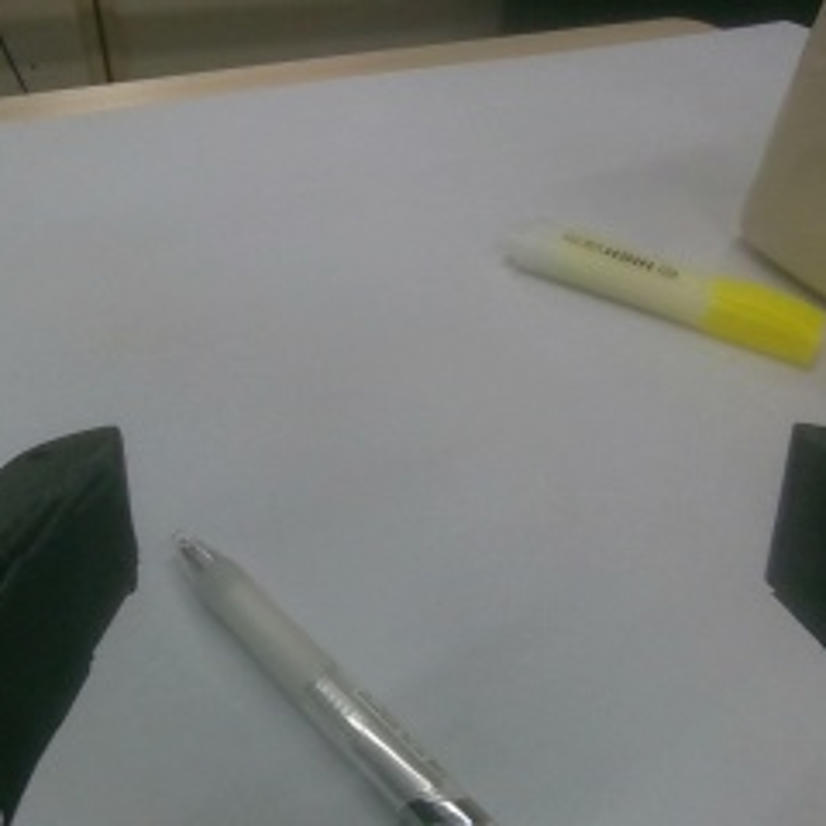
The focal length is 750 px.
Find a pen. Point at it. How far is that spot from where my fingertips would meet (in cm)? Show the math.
Where the fingertips would meet: pixel (442, 462), depth ≈ 11.4 cm
Pen: pixel (328, 700), depth ≈ 16.2 cm
Ahead = object depth − fingertip depth = 16.2 − 11.4 = 4.8 cm
Right of the fingertips ≈ -2.1 cm
Down from the fingertips ≈ 5.5 cm
Total distance = √(ahead² + right² + down²) = √(4.8² + (-2.1)² + 5.5²) = 7.6 cm
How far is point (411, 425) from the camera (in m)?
0.232
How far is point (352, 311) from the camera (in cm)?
27.4
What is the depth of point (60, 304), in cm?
26.7
